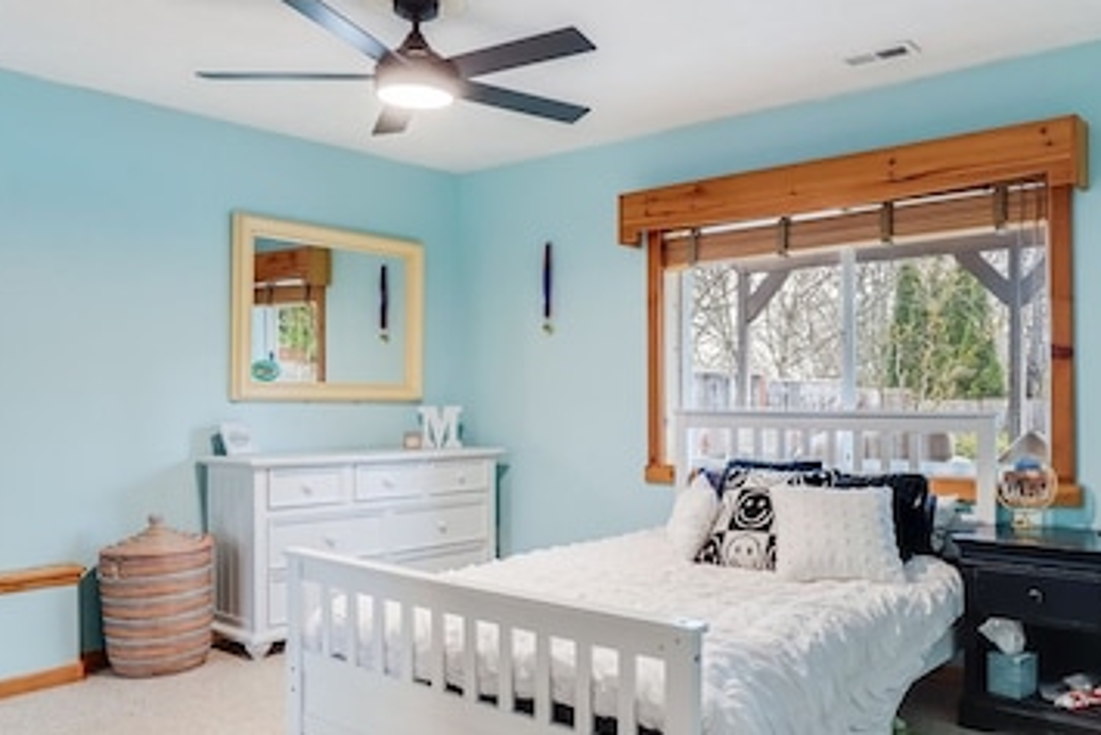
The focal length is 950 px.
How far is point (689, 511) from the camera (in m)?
3.732
